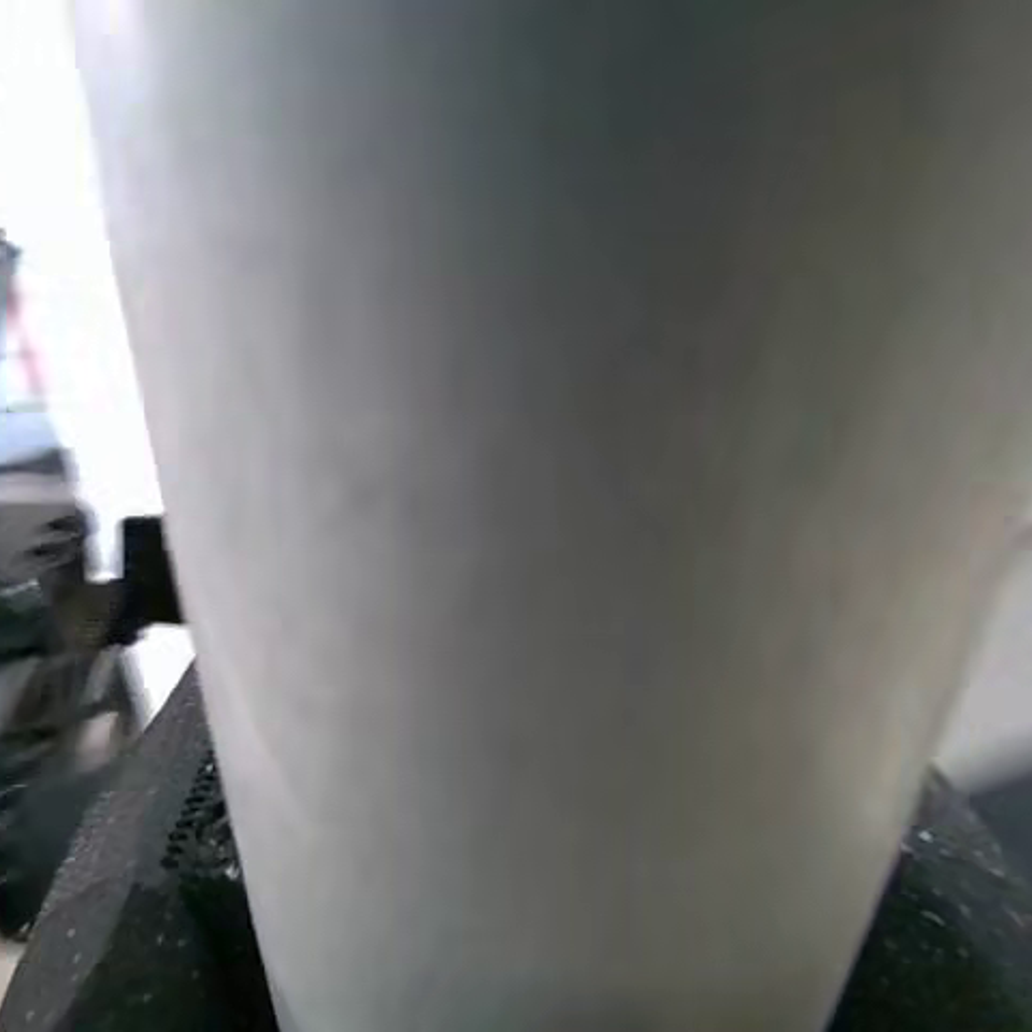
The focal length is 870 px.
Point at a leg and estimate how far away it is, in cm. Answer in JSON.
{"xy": [570, 495], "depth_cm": 4.2}
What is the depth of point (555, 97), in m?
0.04
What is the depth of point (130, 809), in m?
0.07
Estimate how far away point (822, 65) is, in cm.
3.5
